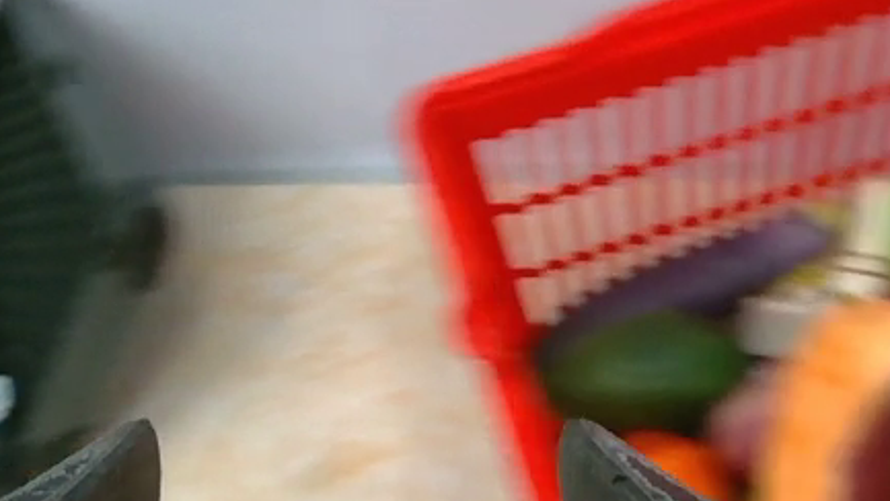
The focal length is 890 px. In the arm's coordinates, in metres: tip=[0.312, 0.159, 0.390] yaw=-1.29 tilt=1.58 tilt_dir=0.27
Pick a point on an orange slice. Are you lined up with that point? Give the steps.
Orange slice: at (845, 411)
Going straight down, the gripper lands: below the picture
Offset right in the picture ≈ 0.135 m
Offset up in the picture ≈ 0.099 m
Picture right, in the arm's axes = (cos(yaw), sin(yaw)) = (cos(-1.29), sin(-1.29)) = (0.277, -0.961)
Picture up, in the arm's axes = (-sin(yaw), cos(yaw)) = (0.961, 0.277)
Move = offset right * picture right + offset up * picture up = 0.135 * (0.277, -0.961) + 0.099 * (0.961, 0.277) = (0.133, -0.102) m
Goal = tip + move = (0.312, 0.159) + (0.133, -0.102) = (0.445, 0.057) m
Length of the move = sqrt(0.133^2 + (-0.102)^2) = 0.168 m
Lined up (within 0.02 m)? 0.168 >= 0.02, so no
